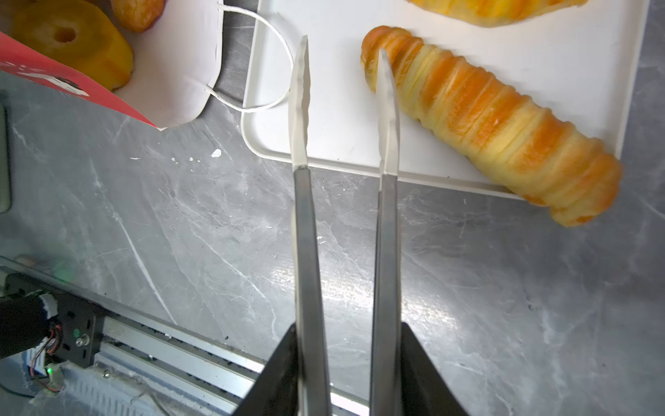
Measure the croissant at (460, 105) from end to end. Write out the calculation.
Actual span ≈ 20.2 cm
Edge pixels: (362, 42), (612, 202)
Apparent span = √((612 - 362)² + (202 - 42)²) = 297 px
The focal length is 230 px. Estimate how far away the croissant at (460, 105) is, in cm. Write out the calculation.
Distance = focal length × actual span / apparent span = 230 × 20.2 / 297 = 15.6 cm
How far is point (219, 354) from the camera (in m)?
0.253
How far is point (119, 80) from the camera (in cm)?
27.2
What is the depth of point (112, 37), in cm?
25.2
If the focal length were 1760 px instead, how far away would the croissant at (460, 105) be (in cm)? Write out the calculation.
Distance = focal length × actual span / apparent span = 1760 × 20.2 / 297 = 119.7 cm
